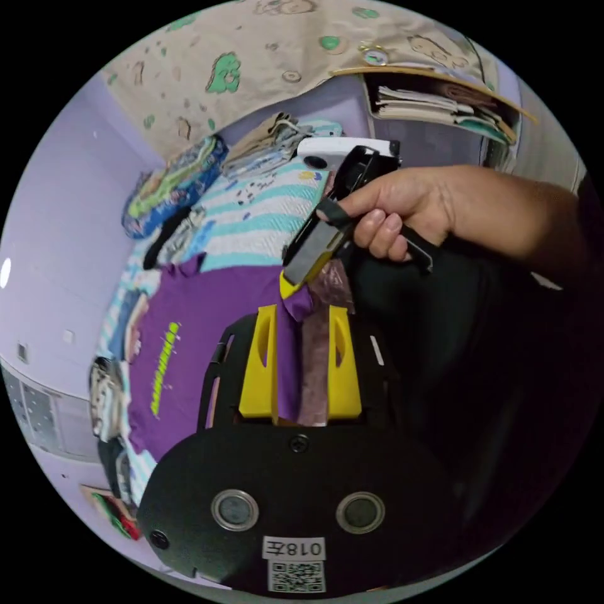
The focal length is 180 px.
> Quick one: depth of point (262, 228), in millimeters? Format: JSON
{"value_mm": 554}
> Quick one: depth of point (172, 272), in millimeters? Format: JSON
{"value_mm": 636}
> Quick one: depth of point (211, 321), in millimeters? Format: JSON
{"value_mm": 463}
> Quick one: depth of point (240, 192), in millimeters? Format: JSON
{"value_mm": 769}
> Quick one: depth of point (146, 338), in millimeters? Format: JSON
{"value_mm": 581}
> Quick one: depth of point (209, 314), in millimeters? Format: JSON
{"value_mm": 476}
